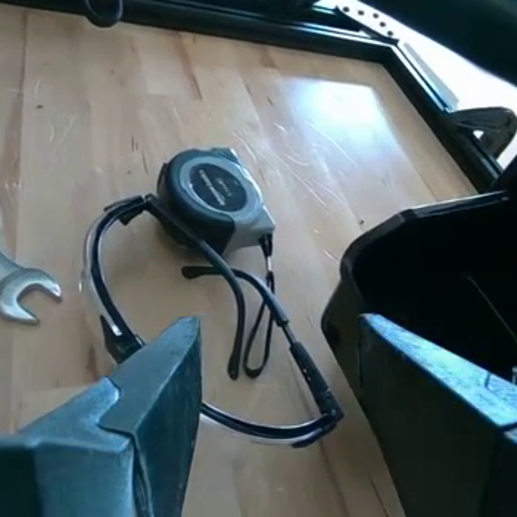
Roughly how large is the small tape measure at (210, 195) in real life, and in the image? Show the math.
Physical size ≈ 6.6 cm
Edge pixels: (181, 151), (244, 246)
Size in pixels = sqrt((244 - 181)^2 + (246 - 151)^2) = 114 px
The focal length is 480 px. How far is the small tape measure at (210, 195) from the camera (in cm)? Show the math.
Distance from the camera = focal length * physical size / size in pixels = 480 * 6.6 / 114 = 27.8 cm
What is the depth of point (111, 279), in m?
0.248
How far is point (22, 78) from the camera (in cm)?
33.3
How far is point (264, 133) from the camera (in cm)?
37.3
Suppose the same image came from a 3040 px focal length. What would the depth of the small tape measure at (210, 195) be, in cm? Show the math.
Distance from the camera = focal length * physical size / size in pixels = 3040 * 6.6 / 114 = 176.0 cm
